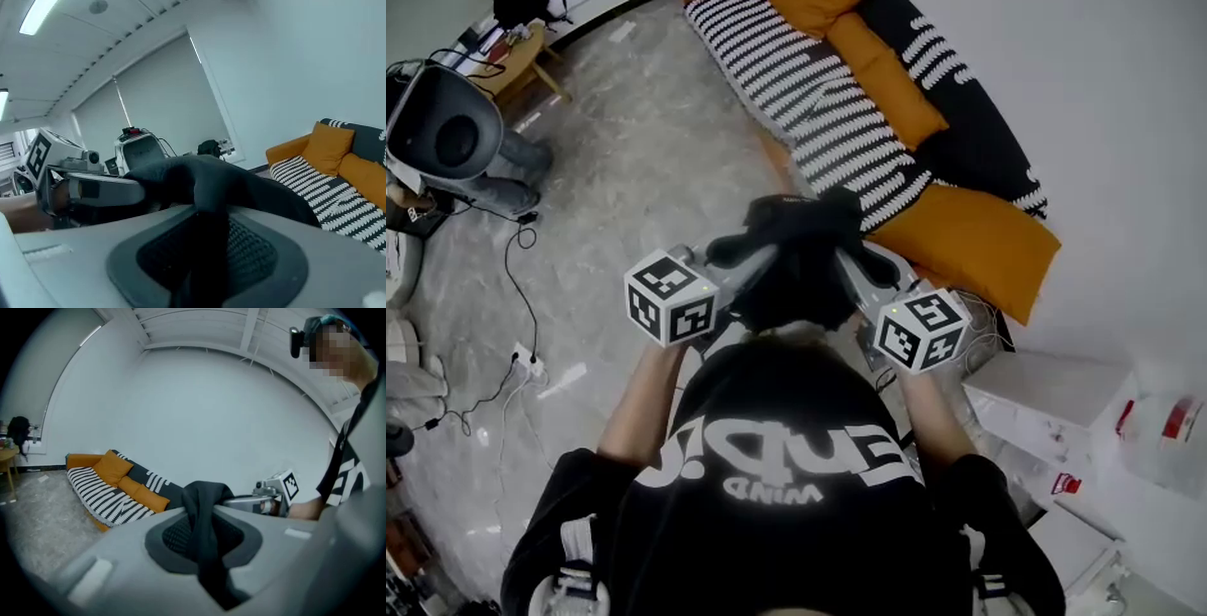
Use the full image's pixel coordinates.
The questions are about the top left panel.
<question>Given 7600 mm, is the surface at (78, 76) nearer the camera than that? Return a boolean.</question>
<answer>True</answer>
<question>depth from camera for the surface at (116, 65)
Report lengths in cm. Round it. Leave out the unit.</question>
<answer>299</answer>
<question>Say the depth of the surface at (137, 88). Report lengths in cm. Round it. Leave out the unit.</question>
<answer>319</answer>
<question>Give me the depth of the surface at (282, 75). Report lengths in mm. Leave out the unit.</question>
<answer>2085</answer>
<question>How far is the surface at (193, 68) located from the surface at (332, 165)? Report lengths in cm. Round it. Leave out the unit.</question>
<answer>273</answer>
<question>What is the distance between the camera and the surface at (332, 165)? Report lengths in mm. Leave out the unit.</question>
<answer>1034</answer>
